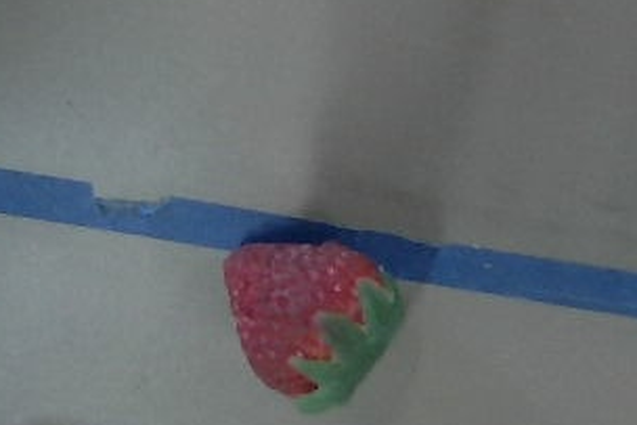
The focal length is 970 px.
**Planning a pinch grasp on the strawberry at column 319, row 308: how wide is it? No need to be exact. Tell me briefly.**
About 4 cm.

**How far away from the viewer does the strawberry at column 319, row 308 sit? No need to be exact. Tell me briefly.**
18 cm or so.

